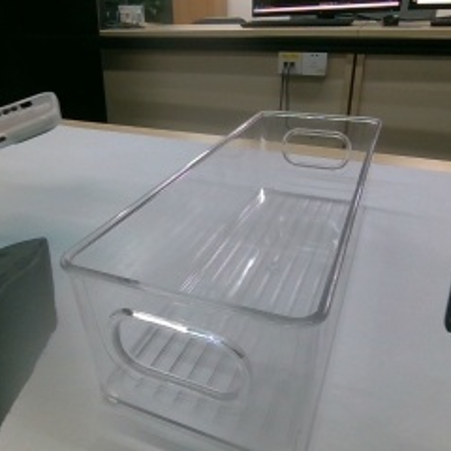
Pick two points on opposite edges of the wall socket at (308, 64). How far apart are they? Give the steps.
Actual size: about 16.0 cm
Edges: (279, 64), (326, 64)
Size in the image = 326 - 279 = 47 px
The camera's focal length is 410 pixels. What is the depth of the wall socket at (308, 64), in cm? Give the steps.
Depth = focal length * actual size / size in the image = 410 * 16.0 / 47 = 139.6 cm
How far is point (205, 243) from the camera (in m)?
0.287
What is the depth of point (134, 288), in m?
0.138
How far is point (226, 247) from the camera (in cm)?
29.5
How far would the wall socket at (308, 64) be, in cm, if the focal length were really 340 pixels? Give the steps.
Depth = focal length * actual size / size in the image = 340 * 16.0 / 47 = 115.7 cm
